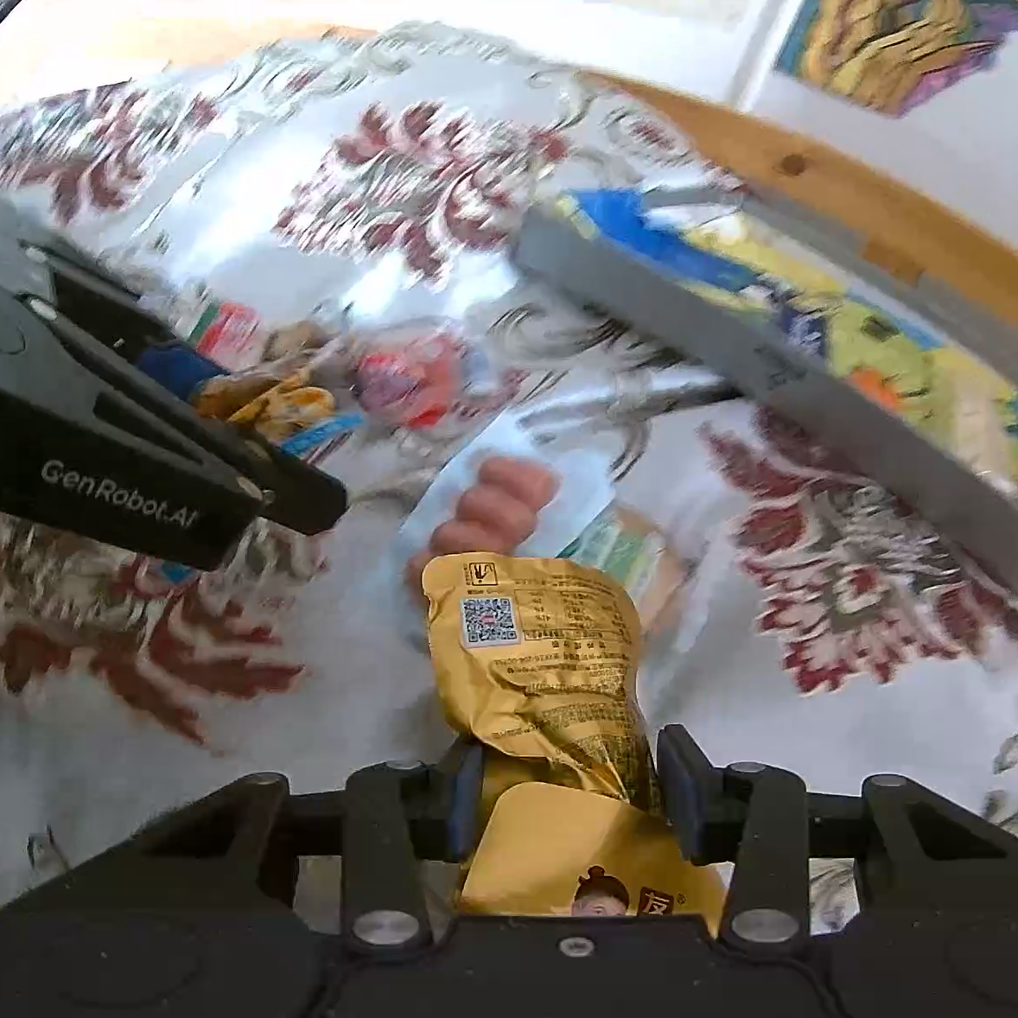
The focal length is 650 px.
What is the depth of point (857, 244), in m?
0.42
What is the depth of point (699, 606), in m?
0.23
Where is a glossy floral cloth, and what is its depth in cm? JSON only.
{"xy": [67, 690], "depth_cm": 12.0}
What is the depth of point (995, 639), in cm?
21.3
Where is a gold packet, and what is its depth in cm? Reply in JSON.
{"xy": [533, 643], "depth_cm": 14.1}
